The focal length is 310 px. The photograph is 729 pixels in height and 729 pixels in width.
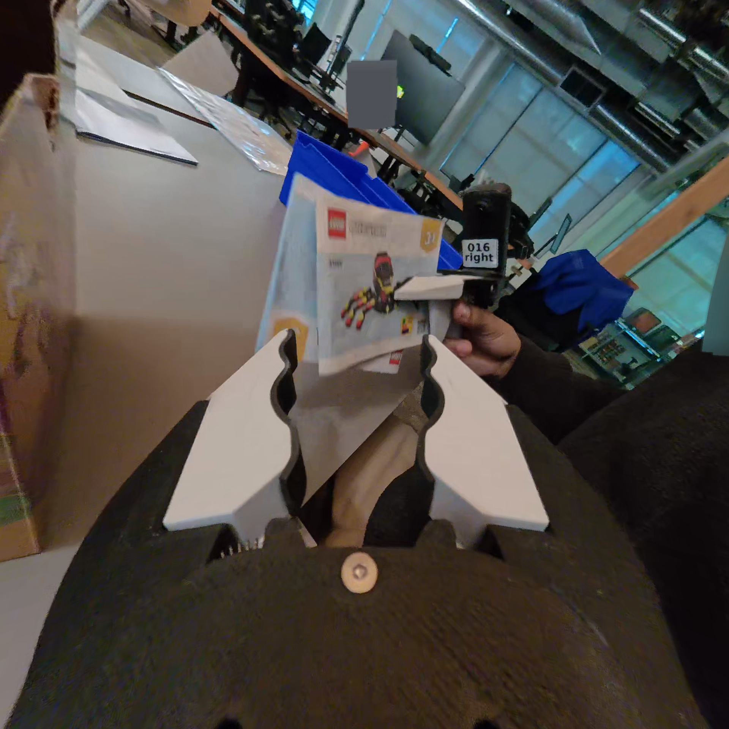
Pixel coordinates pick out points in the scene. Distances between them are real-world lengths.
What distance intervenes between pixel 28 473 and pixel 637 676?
165 millimetres

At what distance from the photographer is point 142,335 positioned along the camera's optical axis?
0.21 metres

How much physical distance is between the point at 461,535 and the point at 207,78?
9.971 feet

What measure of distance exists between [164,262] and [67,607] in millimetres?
286

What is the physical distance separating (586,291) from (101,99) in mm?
2664

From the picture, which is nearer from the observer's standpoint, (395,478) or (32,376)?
(32,376)

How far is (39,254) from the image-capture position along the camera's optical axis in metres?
0.10

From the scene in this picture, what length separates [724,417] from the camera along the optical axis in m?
0.19

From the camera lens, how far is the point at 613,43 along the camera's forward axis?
11.764 feet

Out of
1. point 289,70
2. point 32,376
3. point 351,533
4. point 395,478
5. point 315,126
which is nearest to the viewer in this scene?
point 32,376

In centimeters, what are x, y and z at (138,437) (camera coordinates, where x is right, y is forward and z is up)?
(-12.6, 17.1, -4.1)

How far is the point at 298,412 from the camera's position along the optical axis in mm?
248

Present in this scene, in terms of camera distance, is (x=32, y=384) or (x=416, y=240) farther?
(x=416, y=240)

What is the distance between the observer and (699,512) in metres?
0.17

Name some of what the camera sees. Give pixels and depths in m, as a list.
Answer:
- plastic sheet (233, 122): 0.638 m
- blue bin (335, 174): 0.437 m

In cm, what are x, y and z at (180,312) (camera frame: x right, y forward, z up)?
(-14.6, 24.4, 4.1)

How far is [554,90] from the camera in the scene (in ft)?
16.23

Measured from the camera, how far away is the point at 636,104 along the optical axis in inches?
160.17
